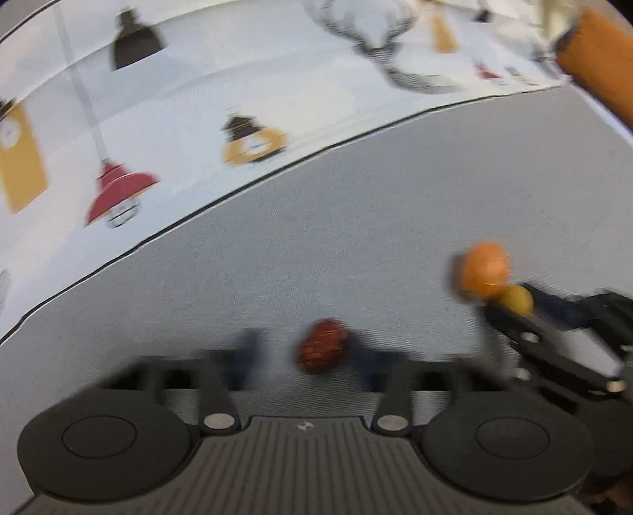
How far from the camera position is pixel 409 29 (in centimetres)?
32.0

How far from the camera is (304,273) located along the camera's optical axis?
0.189 m

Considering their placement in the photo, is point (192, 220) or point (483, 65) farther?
point (483, 65)

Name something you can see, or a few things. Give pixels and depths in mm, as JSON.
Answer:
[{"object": "dark red wrinkled fruit", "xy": [323, 351], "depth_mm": 151}, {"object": "grey cloth", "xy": [356, 222], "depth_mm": 211}, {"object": "yellow fruit", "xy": [516, 299], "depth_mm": 155}, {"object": "orange fruit", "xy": [485, 273], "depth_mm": 167}]

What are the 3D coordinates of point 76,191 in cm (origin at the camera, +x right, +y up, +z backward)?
(-22.8, 7.1, -21.6)

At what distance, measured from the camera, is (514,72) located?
0.429 metres

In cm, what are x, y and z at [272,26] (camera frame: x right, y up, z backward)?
(-4.0, 26.9, -25.1)

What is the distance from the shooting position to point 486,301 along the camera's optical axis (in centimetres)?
17.0

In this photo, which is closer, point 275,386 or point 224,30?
point 275,386

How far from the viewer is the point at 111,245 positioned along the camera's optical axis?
207 millimetres

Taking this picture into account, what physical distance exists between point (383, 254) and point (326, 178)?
3.34 inches

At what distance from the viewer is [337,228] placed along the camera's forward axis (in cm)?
20.8

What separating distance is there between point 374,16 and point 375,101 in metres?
0.152

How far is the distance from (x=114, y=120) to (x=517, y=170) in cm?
42.1

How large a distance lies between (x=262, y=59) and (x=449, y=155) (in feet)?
0.743

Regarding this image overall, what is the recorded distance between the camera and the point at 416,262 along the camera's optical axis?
0.191m

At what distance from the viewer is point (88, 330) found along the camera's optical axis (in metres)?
0.167

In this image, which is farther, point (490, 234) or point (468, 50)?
point (468, 50)
